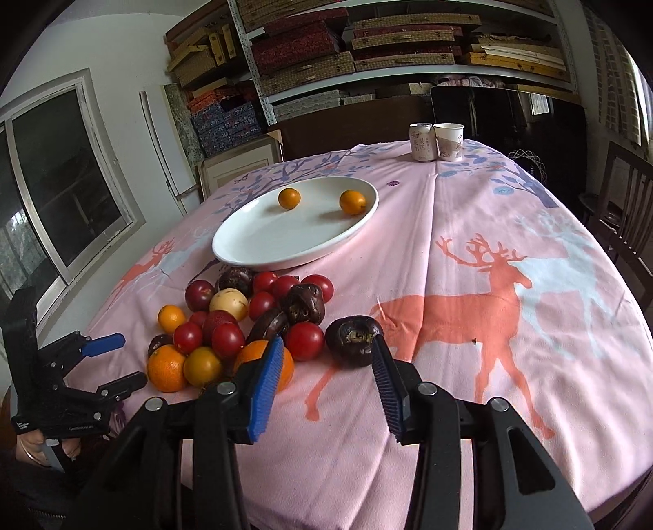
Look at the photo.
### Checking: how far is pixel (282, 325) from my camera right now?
Maybe 0.212 metres.

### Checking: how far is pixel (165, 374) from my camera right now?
Maybe 0.175 metres.

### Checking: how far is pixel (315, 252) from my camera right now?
Maybe 0.269 metres.

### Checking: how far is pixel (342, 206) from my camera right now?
Maybe 0.362 metres.

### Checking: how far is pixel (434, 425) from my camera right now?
Maybe 0.056 metres.

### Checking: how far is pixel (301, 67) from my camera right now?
Maybe 0.995 metres.

